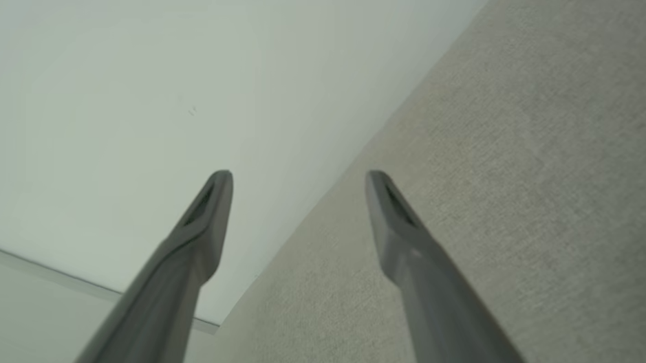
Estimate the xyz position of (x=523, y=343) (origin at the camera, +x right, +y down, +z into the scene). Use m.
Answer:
(0.101, 0.081, 0.179)

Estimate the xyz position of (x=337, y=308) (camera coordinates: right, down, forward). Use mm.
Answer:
(13, 121, 330)

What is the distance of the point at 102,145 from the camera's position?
0.66m

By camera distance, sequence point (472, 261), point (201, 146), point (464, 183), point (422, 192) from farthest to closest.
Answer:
point (201, 146) > point (422, 192) > point (464, 183) > point (472, 261)

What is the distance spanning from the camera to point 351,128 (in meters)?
0.63

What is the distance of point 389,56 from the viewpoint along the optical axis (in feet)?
1.81

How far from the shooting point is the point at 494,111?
263 mm

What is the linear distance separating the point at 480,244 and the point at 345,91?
420 mm

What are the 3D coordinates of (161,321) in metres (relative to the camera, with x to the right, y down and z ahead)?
(-0.031, 0.027, 0.063)

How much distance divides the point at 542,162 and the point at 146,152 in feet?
2.22

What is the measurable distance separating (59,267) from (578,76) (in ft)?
3.84

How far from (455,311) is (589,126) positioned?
0.19 metres

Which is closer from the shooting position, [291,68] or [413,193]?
[413,193]

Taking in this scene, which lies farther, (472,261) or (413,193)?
(413,193)

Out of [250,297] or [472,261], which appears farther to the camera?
[250,297]

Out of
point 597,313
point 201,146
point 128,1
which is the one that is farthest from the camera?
point 201,146

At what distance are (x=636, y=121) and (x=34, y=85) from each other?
0.82 metres

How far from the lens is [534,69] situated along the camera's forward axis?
0.25 m

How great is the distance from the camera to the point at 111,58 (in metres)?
0.55

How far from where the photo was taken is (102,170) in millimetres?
691

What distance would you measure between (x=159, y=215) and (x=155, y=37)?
0.41 meters

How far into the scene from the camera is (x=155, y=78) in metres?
0.57

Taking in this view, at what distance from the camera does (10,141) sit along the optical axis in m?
0.64
